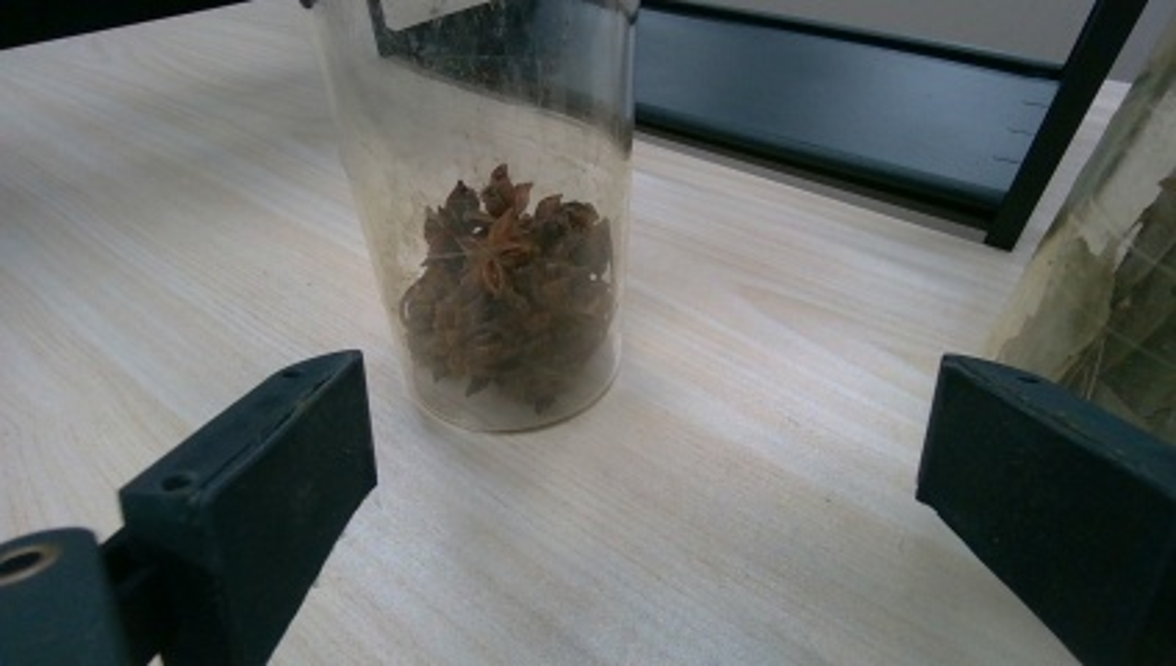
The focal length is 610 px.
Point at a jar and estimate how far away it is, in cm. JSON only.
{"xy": [483, 87], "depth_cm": 10.7}
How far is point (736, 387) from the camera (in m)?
0.174
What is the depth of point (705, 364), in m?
0.180
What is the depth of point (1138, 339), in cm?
10.4
